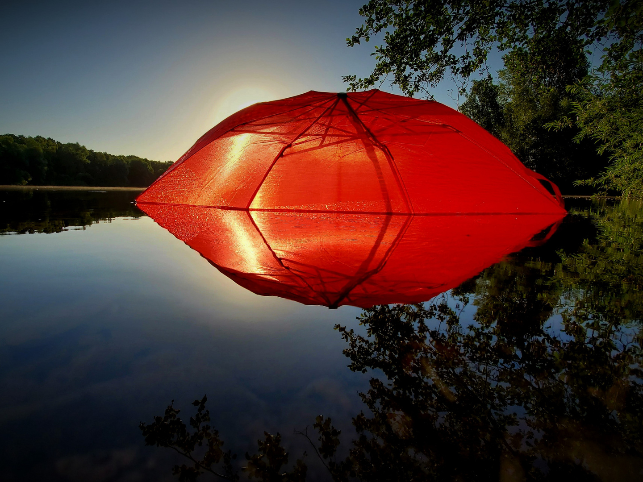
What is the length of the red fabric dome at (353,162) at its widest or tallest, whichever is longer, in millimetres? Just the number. 940
